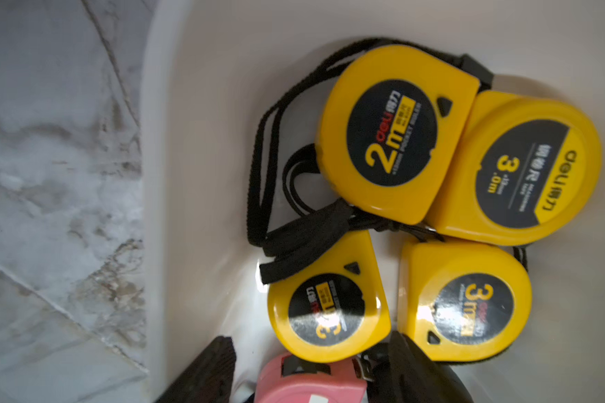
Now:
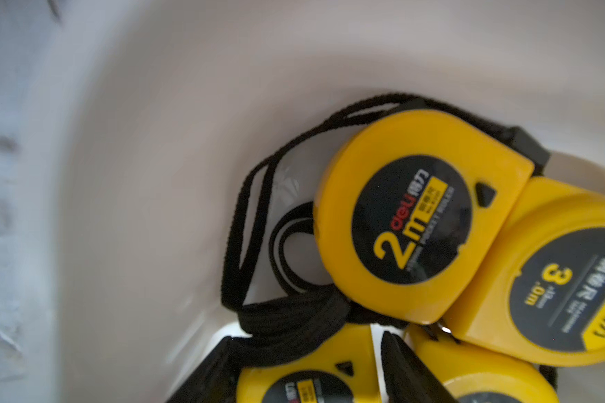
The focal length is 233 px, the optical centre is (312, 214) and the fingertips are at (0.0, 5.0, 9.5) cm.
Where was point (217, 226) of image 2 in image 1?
[240, 167]
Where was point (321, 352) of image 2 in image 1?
[331, 256]
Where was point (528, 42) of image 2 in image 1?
out of view
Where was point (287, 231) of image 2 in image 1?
[295, 171]
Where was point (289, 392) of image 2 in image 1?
[309, 295]
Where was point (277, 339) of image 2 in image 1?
[296, 251]
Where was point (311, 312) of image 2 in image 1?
[321, 219]
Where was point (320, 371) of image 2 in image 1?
[333, 273]
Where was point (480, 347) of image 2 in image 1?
[459, 239]
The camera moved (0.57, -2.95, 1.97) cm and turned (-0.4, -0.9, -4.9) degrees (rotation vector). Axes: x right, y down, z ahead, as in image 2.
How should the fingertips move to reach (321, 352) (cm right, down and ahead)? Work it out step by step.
Match in image 1: (331, 256)
Lens distortion: small
Corrected for the turn = (331, 256) rotated by (0.4, 0.9, 4.9) degrees = (331, 256)
Disparity in y = 256 - 352 = -96 px
Pixels from centre = 256 - 214 = 42 px
Depth = (focal length × move down - pixels from centre × move ahead) / disparity = (233 × (-2.95) - 42 × 1.97) / (-96) = (-687.35 - 82.74) / (-96) = -770.09 / (-96) = 8.0 cm
Right of the camera ≈ 0.3 cm
Down from the camera ≈ 4.4 cm
Offset = (right, down, depth) - fingertips = (0.3, 4.4, 8.0) - (0.0, 5.0, 9.5) = (0.3, -0.6, -1.5) cm
Would the fingertips close on that exact spot? maybe
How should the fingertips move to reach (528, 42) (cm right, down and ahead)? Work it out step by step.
Match in image 1: out of view, so can't triangulate
Estimated depth ≈ 7.8 cm
Right of the camera ≈ 7.2 cm
Down from the camera ≈ -5.4 cm
Offset = (right, down, depth) - fingertips = (7.2, -5.4, 7.8) - (0.0, 5.0, 9.5) = (7.2, -10.4, -1.7) cm
Would the fingertips close on that exact spot? no
